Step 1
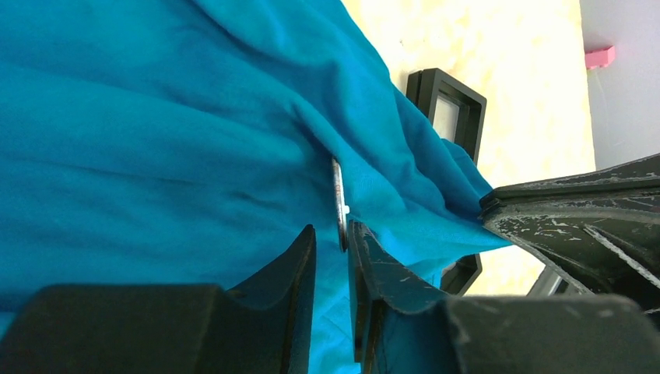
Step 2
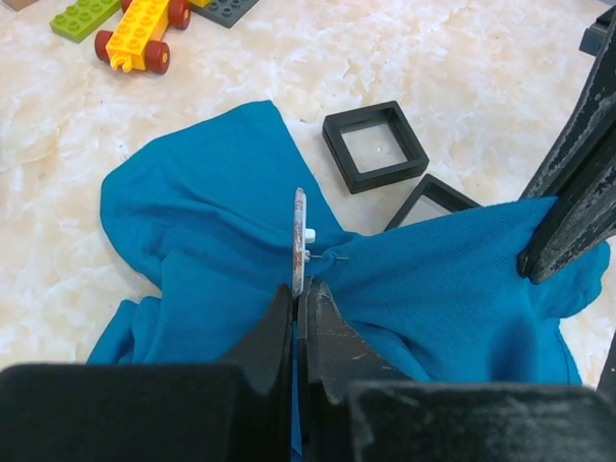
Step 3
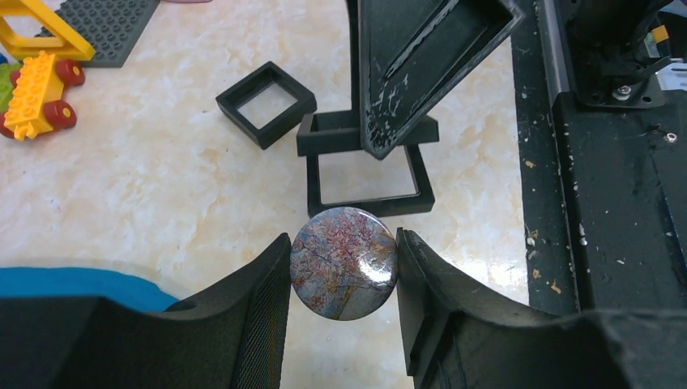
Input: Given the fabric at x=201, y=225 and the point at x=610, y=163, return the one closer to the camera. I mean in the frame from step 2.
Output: The point at x=610, y=163.
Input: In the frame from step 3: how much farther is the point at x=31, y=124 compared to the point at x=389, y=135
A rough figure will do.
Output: 17cm.
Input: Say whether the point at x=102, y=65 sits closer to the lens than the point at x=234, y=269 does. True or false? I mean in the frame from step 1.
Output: True.
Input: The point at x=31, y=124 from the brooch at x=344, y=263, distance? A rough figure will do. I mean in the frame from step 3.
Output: 38cm.
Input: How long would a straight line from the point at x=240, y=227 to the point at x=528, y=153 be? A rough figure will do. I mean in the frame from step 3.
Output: 26cm.
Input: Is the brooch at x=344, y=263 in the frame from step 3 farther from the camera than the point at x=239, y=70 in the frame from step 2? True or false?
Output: False.
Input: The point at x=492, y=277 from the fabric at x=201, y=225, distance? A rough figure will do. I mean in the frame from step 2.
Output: 24cm.
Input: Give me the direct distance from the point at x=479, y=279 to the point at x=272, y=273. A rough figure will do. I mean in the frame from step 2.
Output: 20cm.
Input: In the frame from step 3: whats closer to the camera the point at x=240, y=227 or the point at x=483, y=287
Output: The point at x=483, y=287.
